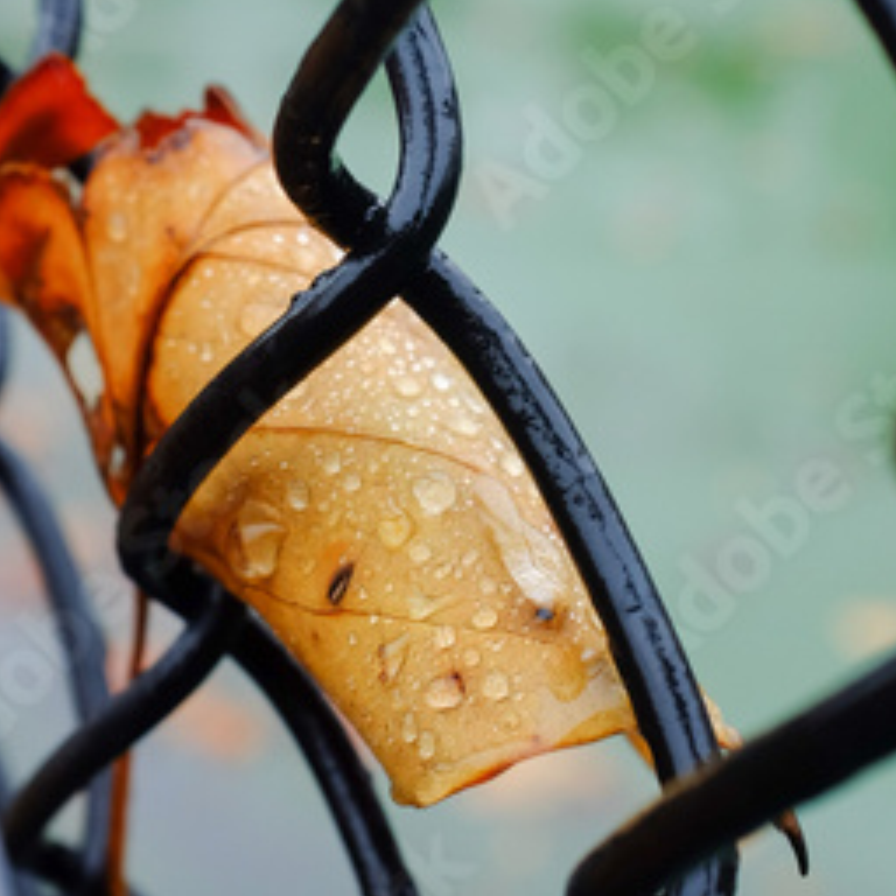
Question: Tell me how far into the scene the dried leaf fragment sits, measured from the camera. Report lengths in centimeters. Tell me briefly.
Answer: Depth: 25.9 centimetres.

